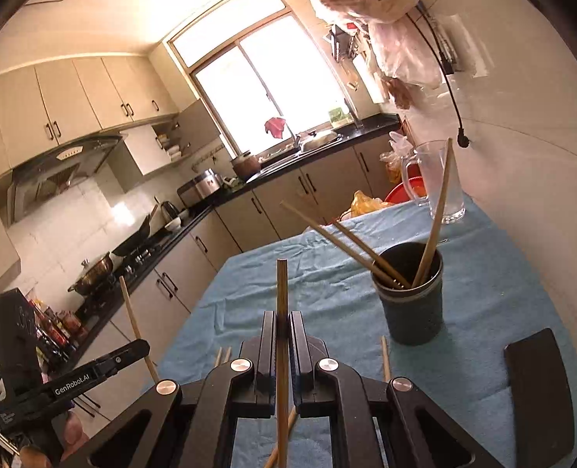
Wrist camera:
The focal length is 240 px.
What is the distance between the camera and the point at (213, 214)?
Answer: It's roughly 1.71 m from the lens.
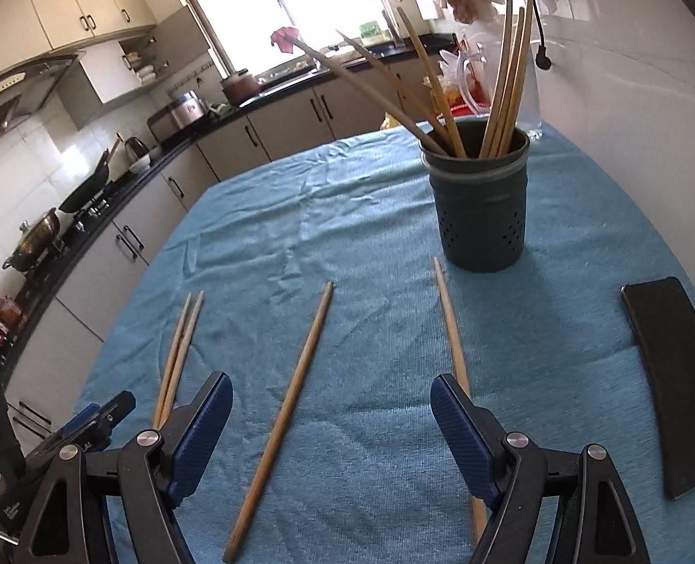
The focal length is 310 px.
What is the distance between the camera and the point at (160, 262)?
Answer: It's roughly 0.44 m from the lens.
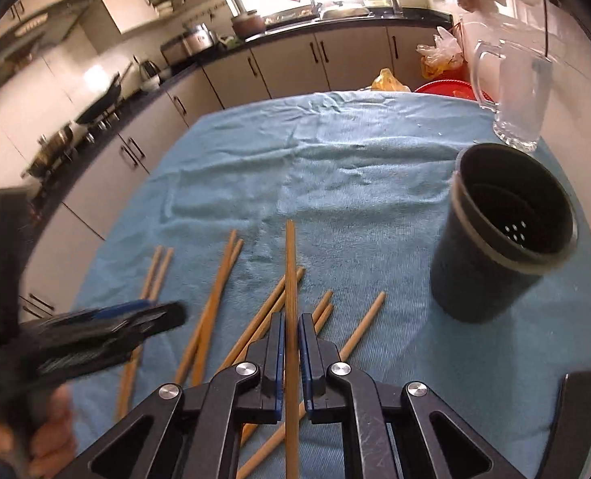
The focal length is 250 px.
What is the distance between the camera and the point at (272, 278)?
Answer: It's roughly 0.21 m from the lens.
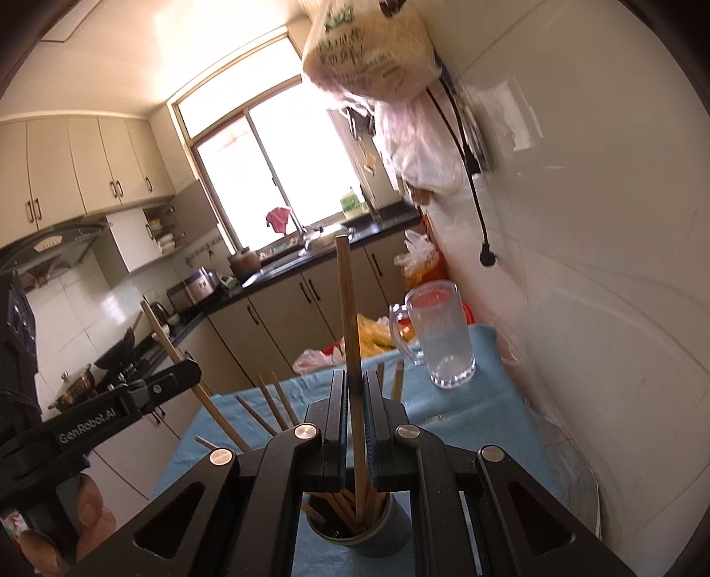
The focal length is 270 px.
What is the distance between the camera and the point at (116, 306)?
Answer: It's roughly 1.36 m from the lens.
